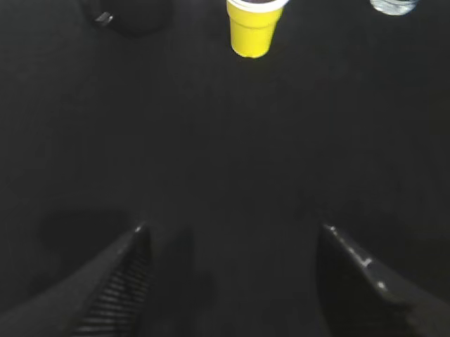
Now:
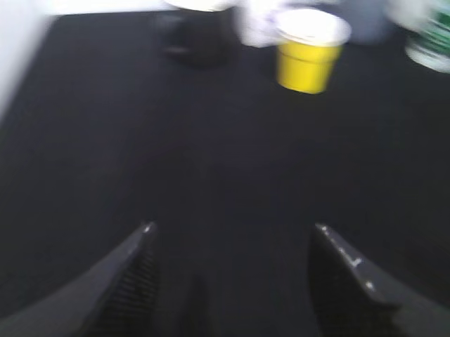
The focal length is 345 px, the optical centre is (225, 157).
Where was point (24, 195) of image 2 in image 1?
out of view
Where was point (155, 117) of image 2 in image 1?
[95, 108]
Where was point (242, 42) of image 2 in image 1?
out of view
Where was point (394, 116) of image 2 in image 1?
[345, 77]
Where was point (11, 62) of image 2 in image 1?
out of view
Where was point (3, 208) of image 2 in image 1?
out of view
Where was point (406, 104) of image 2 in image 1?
[357, 60]
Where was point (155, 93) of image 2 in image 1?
[90, 76]
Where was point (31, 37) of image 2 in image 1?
out of view
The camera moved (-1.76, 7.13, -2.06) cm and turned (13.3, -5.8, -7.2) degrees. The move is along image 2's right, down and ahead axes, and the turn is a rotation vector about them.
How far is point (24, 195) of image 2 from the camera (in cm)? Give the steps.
Match in image 1: out of view, so can't triangulate
Depth ~ 34.8 cm
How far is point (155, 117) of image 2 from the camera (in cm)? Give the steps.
Match in image 1: (95, 108)
Lens distortion: small
Corrected for the turn = (95, 108) rotated by (-13.3, 5.8, 7.2) degrees = (137, 176)
Parallax in y = 176 - 117 = 59 px
Pixels from centre = 176 - 157 = 19 px
Depth = (focal length * move down - pixels from centre * move ahead) / parallax = (345 * 7.13 - 19 * (-2.06)) / 59 = (2459.85 - (-39.14)) / 59 = 2498.99 / 59 = 42.4 cm
